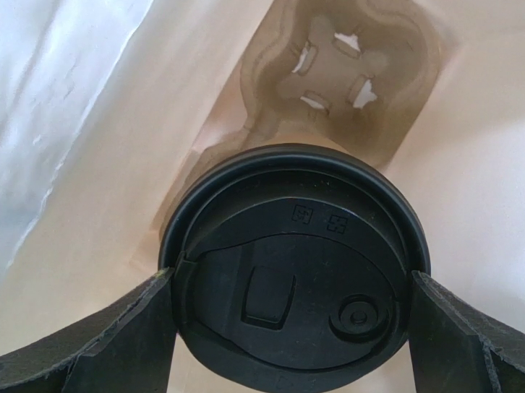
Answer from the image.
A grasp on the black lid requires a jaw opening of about 7.7 cm.
